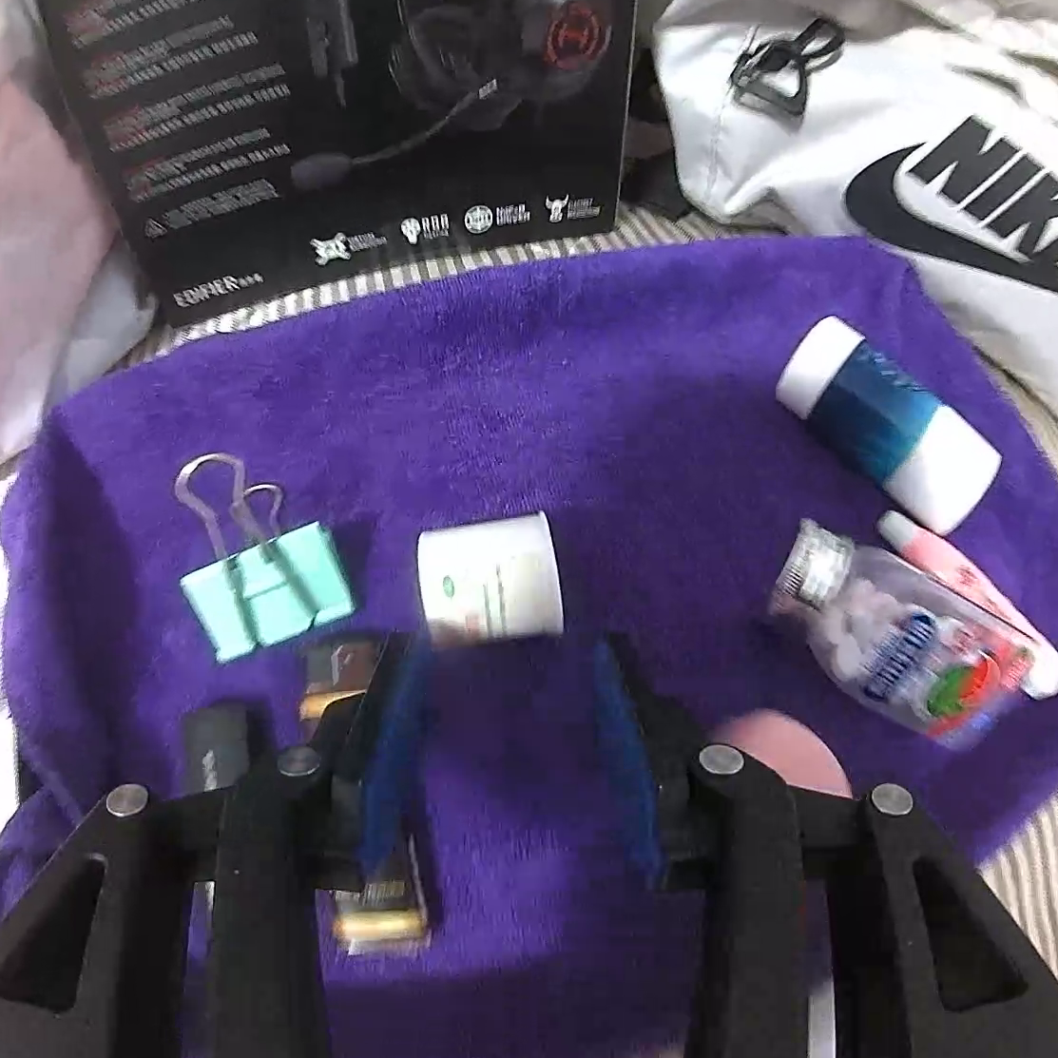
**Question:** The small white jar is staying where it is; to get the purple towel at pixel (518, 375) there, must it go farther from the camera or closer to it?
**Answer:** closer

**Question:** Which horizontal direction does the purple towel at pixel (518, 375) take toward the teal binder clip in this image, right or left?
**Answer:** left

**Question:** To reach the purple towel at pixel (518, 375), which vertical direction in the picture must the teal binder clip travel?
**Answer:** up

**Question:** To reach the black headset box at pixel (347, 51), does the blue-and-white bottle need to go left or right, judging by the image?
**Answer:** left

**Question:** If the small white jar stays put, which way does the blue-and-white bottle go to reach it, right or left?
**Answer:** left

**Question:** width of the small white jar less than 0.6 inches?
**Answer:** no

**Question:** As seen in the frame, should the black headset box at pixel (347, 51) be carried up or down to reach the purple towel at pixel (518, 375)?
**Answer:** down

